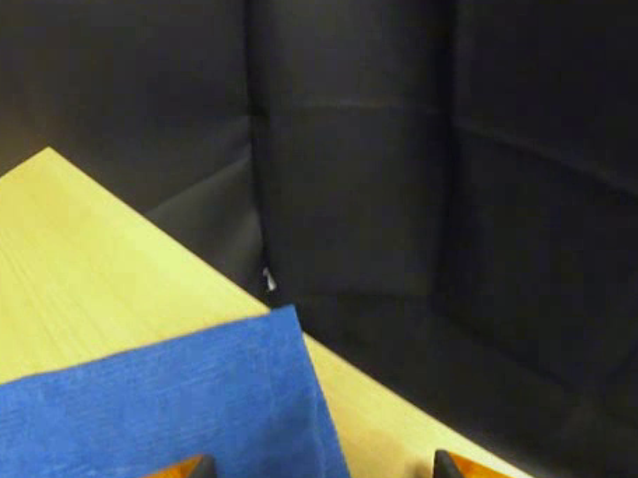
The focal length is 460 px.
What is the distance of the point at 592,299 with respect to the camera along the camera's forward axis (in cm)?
41.2

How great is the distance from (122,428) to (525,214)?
419 millimetres

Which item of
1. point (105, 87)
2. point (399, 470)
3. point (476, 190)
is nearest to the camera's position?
point (399, 470)

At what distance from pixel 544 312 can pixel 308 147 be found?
1.175ft

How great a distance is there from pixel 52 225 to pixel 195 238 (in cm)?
35.5

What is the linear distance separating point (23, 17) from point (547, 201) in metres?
0.528

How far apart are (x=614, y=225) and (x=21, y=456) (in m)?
0.473

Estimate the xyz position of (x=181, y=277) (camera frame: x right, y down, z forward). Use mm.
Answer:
(-64, 19, 201)

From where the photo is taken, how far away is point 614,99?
0.299m

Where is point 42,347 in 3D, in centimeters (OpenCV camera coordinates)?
(-13.1, 5.4, 17.7)

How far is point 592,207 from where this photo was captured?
0.366 meters

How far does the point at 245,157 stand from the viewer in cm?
59.6

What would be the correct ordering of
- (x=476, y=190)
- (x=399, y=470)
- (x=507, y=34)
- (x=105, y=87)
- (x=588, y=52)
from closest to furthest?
1. (x=399, y=470)
2. (x=588, y=52)
3. (x=507, y=34)
4. (x=105, y=87)
5. (x=476, y=190)

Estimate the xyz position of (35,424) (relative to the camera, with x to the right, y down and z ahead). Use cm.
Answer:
(-11.9, 8.3, 14.4)

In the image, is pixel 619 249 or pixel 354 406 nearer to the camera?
pixel 354 406

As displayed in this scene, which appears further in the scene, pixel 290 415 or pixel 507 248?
pixel 507 248

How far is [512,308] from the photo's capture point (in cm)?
50.3

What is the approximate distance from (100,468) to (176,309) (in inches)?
3.32

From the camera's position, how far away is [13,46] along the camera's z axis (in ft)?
0.965

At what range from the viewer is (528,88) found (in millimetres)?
352

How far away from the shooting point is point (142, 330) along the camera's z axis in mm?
180

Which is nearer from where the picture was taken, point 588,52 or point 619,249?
point 588,52

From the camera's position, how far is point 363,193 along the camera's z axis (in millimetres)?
546
